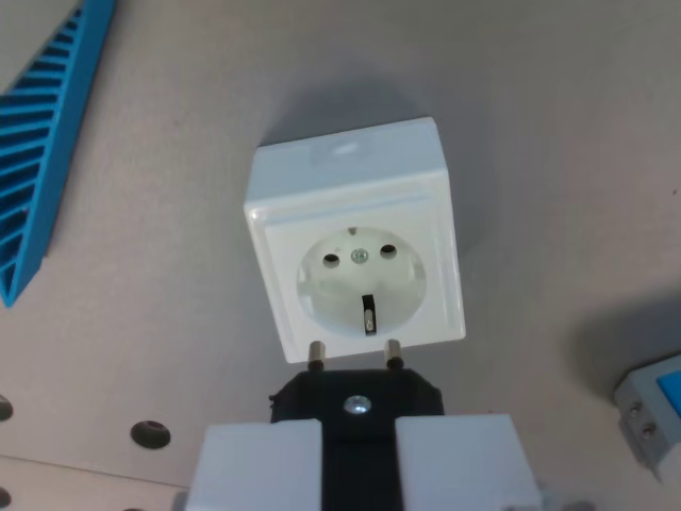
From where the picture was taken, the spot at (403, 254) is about 0.207 m away.
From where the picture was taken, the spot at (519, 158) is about 0.230 m away.
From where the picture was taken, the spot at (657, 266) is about 0.253 m away.
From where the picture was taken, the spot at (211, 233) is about 0.242 m away.
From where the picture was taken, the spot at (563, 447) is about 0.300 m away.
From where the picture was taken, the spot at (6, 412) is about 0.286 m away.
